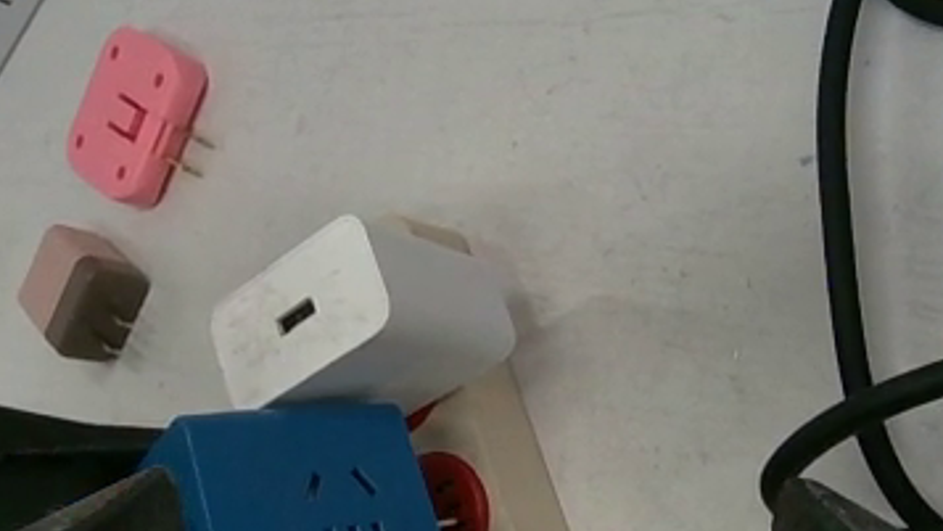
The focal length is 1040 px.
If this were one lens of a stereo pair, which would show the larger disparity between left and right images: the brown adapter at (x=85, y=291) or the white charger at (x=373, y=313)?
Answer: the white charger
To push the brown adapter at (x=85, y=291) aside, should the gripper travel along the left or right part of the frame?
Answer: left
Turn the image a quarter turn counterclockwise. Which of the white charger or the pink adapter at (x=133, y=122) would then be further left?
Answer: the pink adapter
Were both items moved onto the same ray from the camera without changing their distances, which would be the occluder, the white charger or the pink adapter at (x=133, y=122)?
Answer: the white charger
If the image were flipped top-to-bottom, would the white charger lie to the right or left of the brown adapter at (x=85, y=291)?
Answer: right
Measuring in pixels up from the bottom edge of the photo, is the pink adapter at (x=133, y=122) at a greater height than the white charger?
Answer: yes
